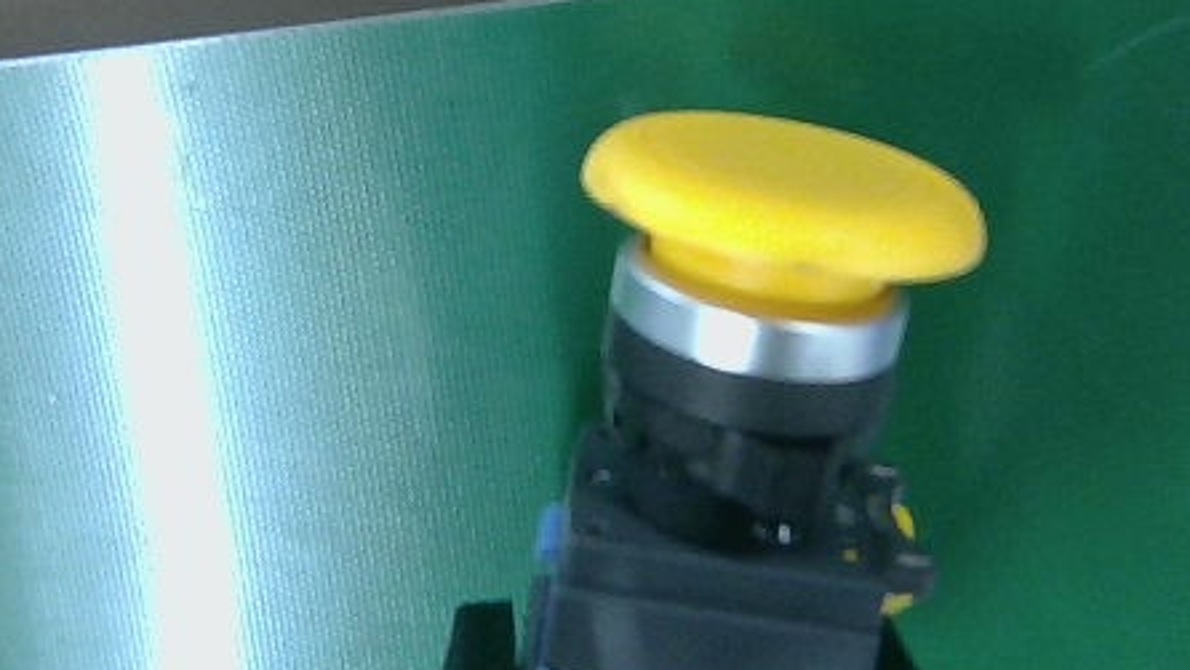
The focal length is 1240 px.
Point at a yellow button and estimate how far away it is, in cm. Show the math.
Pixel: (780, 217)
Opposite edges: (590, 193), (982, 242)
Size in pixels = sqrt((982 - 590)^2 + (242 - 193)^2) = 395 px
Actual size: about 4.3 cm
Distance = focal length * actual size / size in pixels = 1240 * 4.3 / 395 = 13.5 cm
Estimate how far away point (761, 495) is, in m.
0.134
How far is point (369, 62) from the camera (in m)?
0.162
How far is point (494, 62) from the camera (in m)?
0.161
